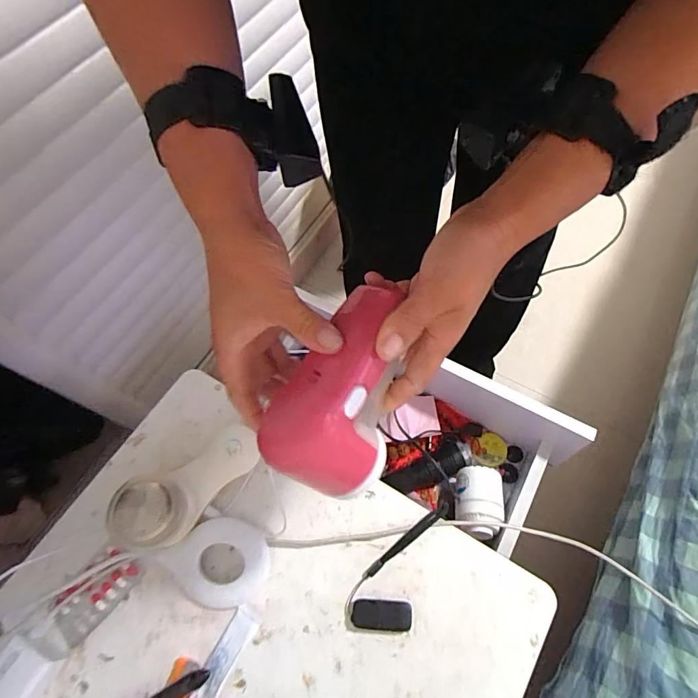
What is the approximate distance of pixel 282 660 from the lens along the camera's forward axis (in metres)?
0.380

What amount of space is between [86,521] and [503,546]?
1.502 feet

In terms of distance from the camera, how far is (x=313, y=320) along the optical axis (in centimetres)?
25.8

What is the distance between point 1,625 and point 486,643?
45.7 cm

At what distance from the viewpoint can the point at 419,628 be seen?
380mm

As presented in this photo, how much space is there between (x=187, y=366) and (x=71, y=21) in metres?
0.551

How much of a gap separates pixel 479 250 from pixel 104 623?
473 millimetres

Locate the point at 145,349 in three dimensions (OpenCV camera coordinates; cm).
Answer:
(-36.3, 0.2, 77.9)

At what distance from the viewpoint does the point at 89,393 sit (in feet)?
2.345

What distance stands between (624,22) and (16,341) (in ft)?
2.270

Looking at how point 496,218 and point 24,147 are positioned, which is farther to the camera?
point 24,147

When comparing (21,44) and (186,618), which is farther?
(21,44)

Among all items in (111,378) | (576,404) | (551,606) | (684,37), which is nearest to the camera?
(684,37)

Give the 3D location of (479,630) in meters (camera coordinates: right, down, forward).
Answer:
(0.120, 0.257, 0.372)

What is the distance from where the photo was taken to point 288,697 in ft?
1.206

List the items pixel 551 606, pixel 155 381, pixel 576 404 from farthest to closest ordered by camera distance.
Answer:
pixel 576 404 > pixel 155 381 > pixel 551 606

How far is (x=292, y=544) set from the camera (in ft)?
1.396

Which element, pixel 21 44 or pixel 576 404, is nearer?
pixel 21 44

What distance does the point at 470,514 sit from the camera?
1.626 ft

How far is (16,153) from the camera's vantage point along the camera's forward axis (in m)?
0.501

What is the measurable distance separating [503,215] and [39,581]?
21.11 inches

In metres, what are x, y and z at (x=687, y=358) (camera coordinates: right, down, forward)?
(0.484, 0.015, 0.581)

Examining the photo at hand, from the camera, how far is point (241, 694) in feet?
1.222
